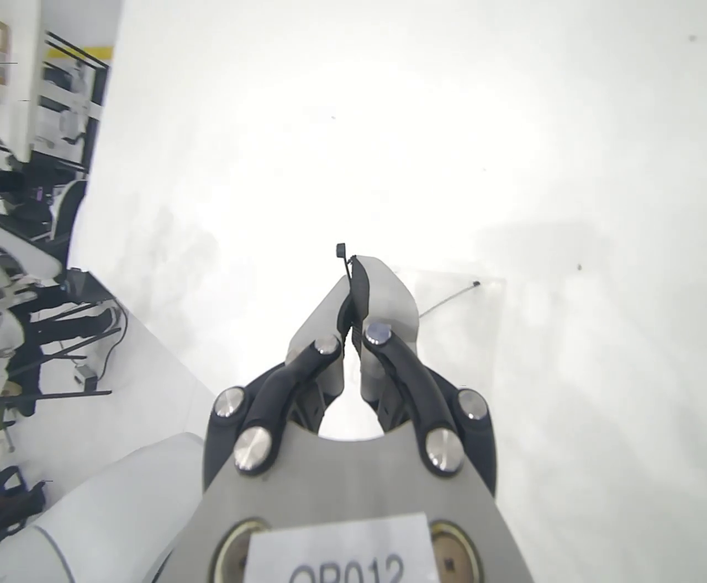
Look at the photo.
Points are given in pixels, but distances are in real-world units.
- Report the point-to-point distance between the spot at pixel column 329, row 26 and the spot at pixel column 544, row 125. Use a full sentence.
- Measured point to point, the spot at pixel column 329, row 26 and the spot at pixel column 544, row 125 are 23.0 cm apart.
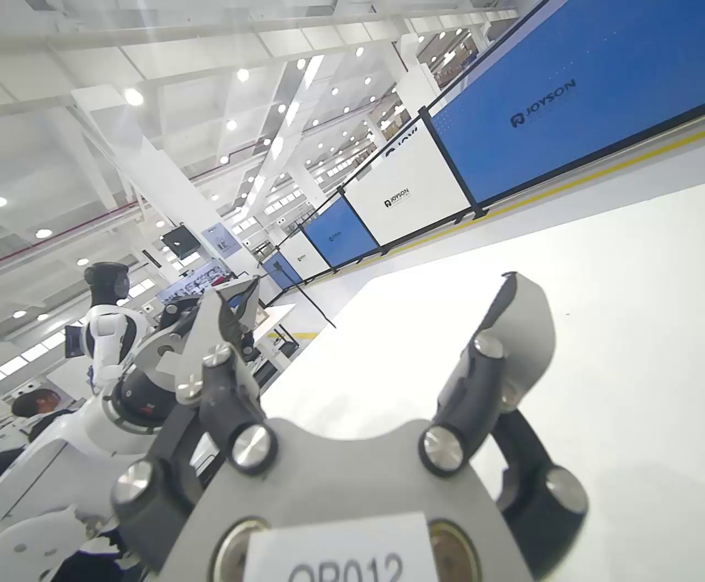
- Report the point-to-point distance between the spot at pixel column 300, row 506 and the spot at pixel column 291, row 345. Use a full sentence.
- Measured point to point, the spot at pixel column 300, row 506 and the spot at pixel column 291, row 345 are 260.5 cm apart.
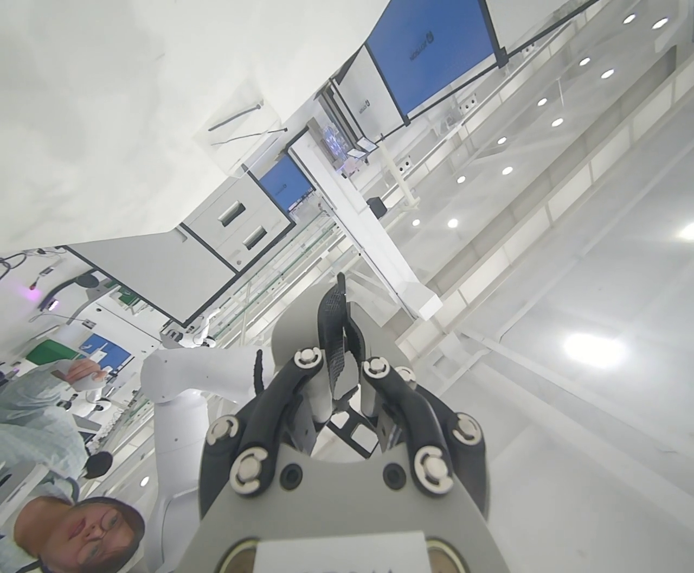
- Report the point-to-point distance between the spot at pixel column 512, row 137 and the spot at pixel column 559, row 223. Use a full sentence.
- Measured point to point, the spot at pixel column 512, row 137 and the spot at pixel column 559, row 223 are 206.0 cm apart.
